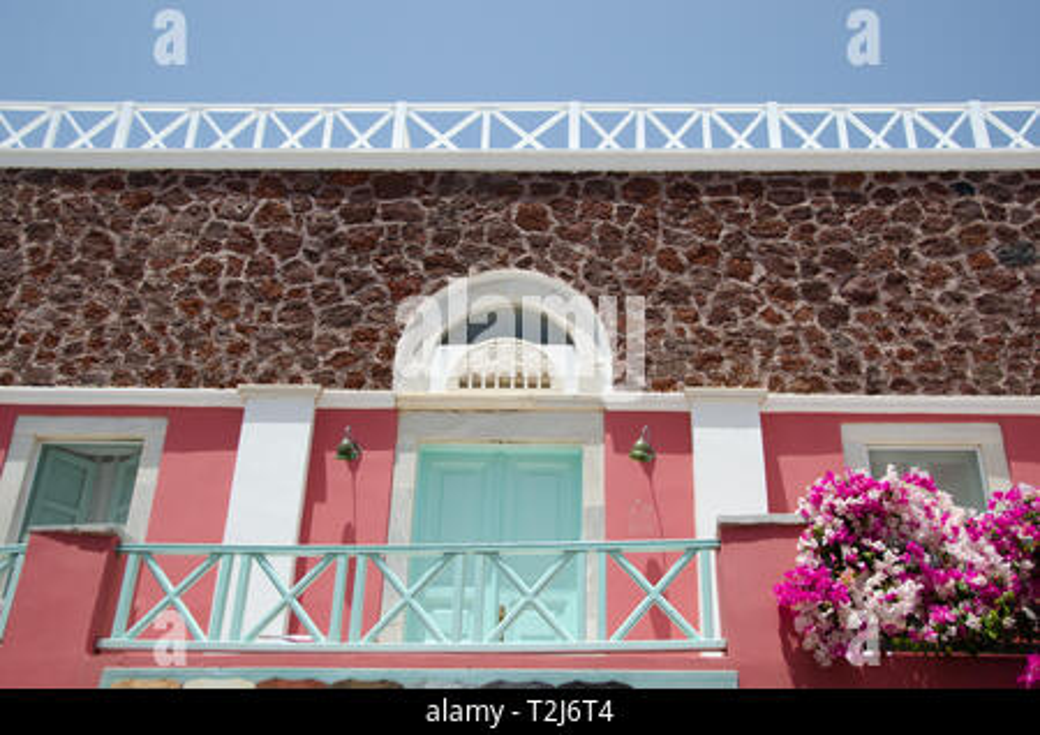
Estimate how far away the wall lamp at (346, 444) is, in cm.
903.9
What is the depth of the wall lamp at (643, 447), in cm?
896.1
